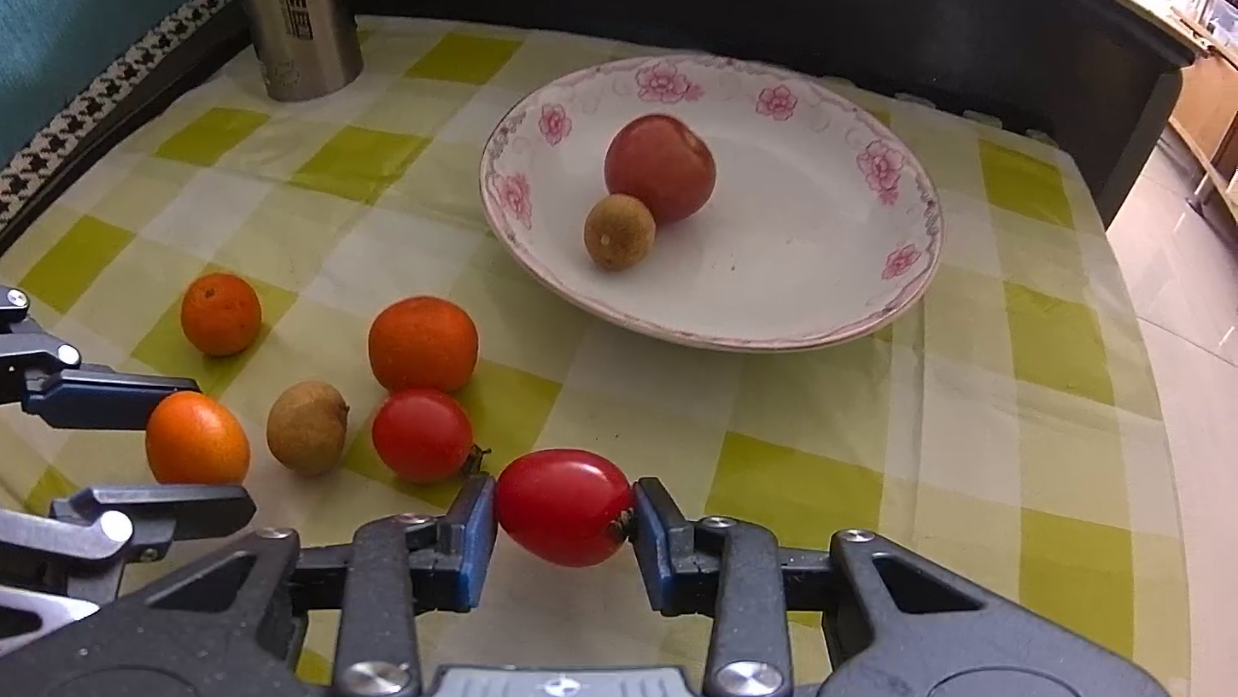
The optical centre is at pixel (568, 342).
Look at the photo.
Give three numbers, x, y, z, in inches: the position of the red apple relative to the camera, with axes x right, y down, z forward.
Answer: (1.4, -2.5, 8.9)
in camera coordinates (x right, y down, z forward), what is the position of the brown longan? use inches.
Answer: (0.8, -1.6, 8.7)
